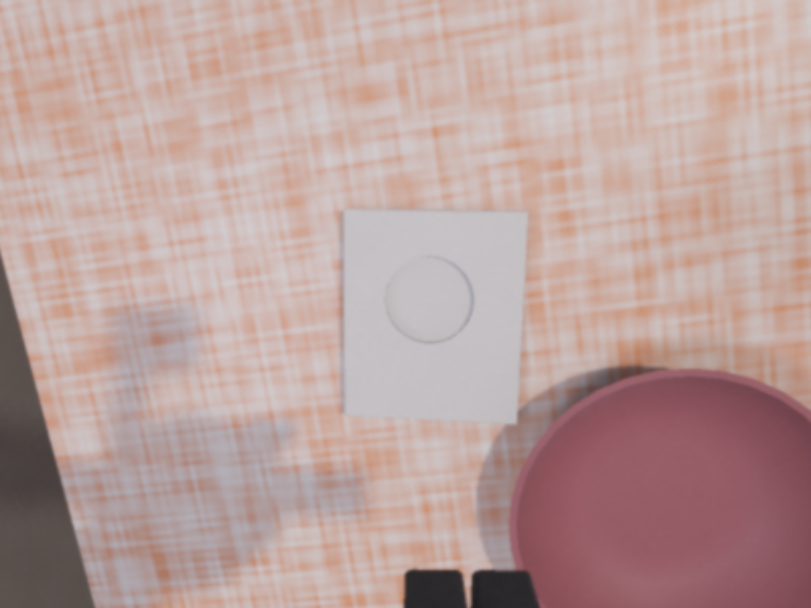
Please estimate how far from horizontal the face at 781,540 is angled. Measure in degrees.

approx. 37 degrees

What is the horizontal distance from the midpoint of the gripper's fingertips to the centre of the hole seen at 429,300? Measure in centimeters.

approx. 1.8 cm

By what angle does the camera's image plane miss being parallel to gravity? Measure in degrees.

approx. 77 degrees

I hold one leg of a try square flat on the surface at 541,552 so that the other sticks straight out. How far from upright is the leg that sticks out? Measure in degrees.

approx. 48 degrees

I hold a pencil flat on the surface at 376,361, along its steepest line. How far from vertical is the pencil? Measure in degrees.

approx. 90 degrees

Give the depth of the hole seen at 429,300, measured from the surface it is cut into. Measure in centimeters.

approx. 0.4 cm

